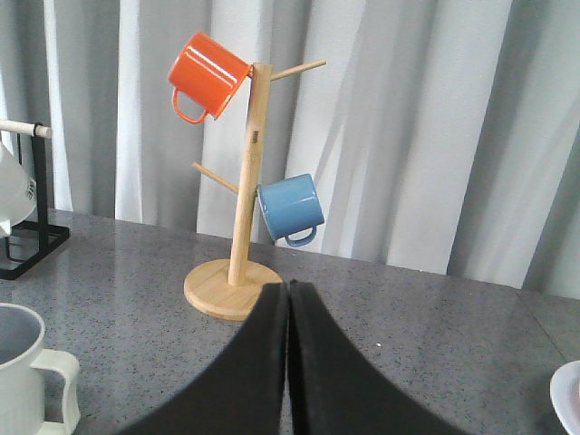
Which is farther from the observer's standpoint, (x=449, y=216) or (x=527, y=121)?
(x=449, y=216)

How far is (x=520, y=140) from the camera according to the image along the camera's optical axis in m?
0.626

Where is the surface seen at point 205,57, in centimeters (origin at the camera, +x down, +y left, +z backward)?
(-15.5, 9.1, -45.9)

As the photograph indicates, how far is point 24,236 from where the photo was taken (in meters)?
0.627

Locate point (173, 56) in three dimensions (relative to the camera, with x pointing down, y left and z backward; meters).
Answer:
(-0.220, 0.174, -0.648)

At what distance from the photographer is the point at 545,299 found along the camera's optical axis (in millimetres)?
680

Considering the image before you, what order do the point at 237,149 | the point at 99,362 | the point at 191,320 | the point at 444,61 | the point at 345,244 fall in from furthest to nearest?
the point at 345,244 > the point at 237,149 > the point at 444,61 > the point at 191,320 > the point at 99,362

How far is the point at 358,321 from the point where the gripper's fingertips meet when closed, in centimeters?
46.5

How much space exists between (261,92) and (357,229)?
0.305 metres

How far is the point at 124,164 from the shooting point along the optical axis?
69.4 centimetres

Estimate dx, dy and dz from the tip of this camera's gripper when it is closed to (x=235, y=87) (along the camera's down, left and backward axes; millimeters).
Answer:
(-158, 62, -347)

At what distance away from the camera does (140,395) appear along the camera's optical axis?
40.5 cm

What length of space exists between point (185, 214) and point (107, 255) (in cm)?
16.1

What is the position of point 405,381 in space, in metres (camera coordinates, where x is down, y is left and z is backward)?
(0.183, -0.118, -0.471)

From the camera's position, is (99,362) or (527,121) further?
(527,121)

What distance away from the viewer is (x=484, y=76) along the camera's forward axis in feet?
1.942

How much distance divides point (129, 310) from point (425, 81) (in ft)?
1.602

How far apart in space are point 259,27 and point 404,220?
0.353 metres

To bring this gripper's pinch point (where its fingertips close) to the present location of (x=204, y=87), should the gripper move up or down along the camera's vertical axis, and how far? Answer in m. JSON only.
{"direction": "up", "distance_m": 0.158}

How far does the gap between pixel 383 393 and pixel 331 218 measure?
631 mm

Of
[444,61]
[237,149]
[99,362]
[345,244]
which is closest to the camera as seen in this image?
[99,362]

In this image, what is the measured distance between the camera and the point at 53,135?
681 millimetres

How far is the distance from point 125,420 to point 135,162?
1.334ft

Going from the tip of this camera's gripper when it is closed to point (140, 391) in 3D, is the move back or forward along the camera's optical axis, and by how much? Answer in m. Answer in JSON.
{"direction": "forward", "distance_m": 0.292}

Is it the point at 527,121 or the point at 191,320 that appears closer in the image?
the point at 191,320

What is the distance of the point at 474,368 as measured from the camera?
50.7 centimetres

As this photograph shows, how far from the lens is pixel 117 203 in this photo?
0.730m
